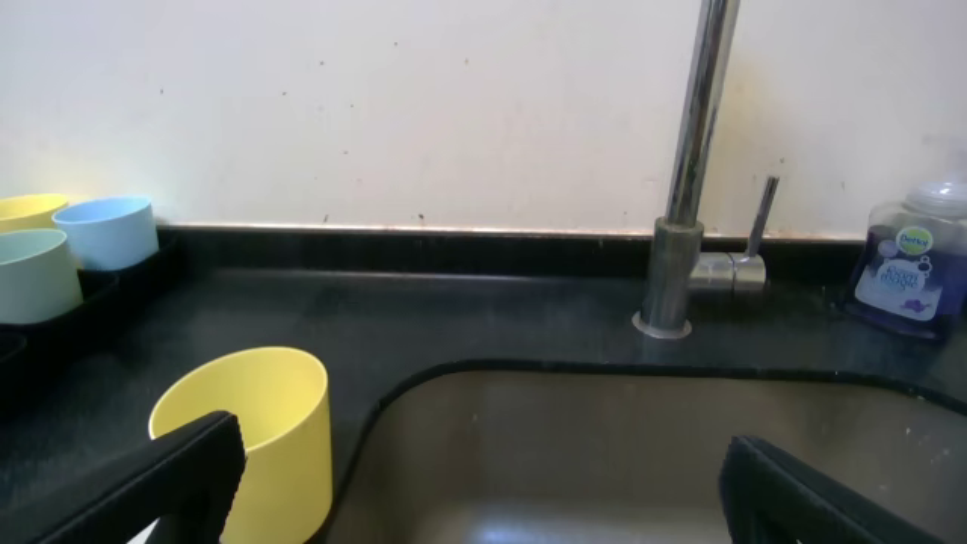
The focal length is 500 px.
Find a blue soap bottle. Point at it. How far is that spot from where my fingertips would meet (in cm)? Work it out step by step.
Where the fingertips would meet: pixel (483, 452), depth ≈ 9.7 cm
Blue soap bottle: pixel (914, 265), depth ≈ 44.5 cm
Ahead = object depth - fingertip depth = 44.5 - 9.7 = 34.8 cm
Right of the fingertips ≈ 39.3 cm
Down from the fingertips ≈ -4.5 cm
Total distance = √(ahead² + right² + down²) = √(34.8² + 39.3² + (-4.5)²) = 52.7 cm
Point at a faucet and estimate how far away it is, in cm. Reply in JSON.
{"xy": [688, 197], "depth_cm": 40.8}
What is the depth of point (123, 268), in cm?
46.0
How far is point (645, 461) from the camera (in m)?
0.398
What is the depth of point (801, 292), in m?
0.521
